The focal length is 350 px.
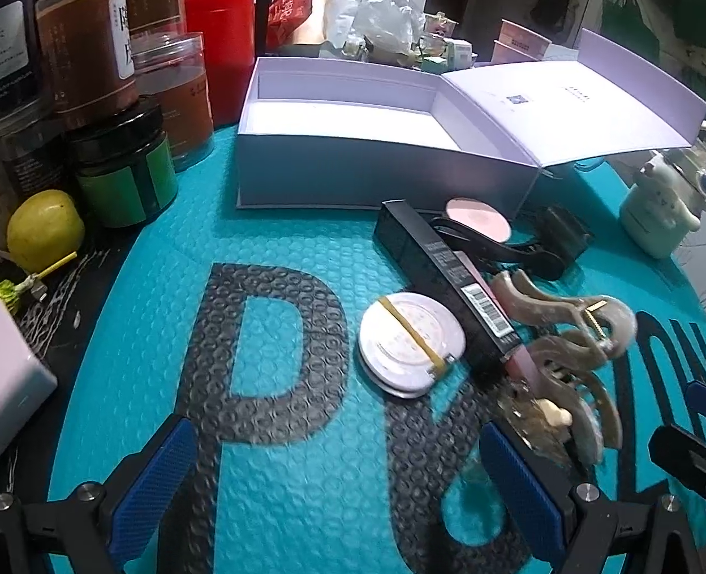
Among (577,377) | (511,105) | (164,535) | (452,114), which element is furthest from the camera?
(452,114)

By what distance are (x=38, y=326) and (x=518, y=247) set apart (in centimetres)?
31.9

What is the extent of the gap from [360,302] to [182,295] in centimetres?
9.9

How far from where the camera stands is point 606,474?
141 mm

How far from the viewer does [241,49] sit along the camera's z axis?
0.268 meters

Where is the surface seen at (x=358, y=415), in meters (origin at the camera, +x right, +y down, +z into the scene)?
(0.003, 0.057, 0.148)

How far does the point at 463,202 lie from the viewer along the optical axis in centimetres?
24.0

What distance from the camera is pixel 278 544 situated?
104 millimetres

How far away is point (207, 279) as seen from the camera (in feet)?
0.605

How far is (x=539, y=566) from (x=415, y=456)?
8.9cm

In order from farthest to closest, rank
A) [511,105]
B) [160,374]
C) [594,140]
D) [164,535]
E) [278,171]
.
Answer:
[511,105], [594,140], [278,171], [160,374], [164,535]

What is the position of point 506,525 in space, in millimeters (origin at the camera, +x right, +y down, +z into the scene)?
(73, 107, 121)

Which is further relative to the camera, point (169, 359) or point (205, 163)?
point (205, 163)

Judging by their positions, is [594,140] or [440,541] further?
[594,140]

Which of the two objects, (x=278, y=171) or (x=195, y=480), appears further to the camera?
(x=278, y=171)

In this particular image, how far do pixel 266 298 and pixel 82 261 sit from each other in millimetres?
137

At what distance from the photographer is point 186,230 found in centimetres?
20.7

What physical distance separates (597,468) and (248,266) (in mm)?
238

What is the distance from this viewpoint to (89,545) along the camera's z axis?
3.8 cm

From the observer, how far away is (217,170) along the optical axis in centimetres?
25.7

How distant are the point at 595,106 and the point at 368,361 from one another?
1.170ft

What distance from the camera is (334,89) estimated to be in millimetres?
366

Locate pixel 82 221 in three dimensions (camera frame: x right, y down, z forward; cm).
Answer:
(-17.7, -4.8, 17.6)
